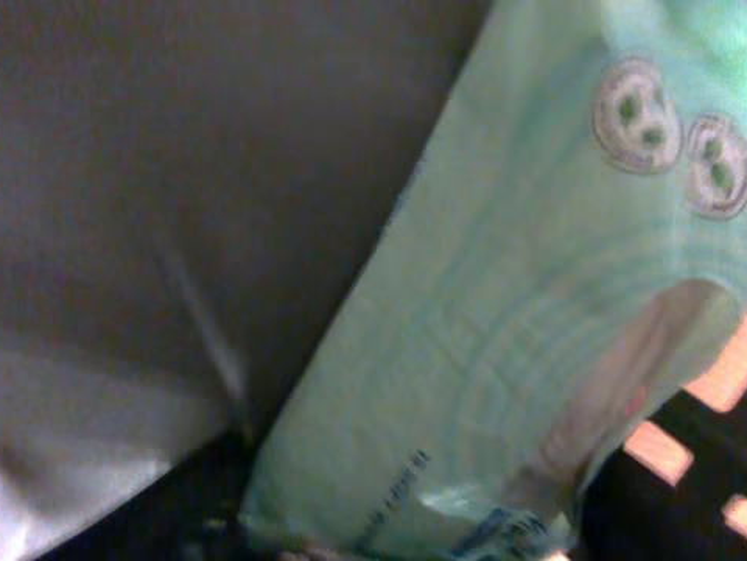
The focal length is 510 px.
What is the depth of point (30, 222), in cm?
6.9
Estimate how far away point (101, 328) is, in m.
0.078
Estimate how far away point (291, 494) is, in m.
0.079
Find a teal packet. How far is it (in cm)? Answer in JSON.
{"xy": [648, 145], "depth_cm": 6.3}
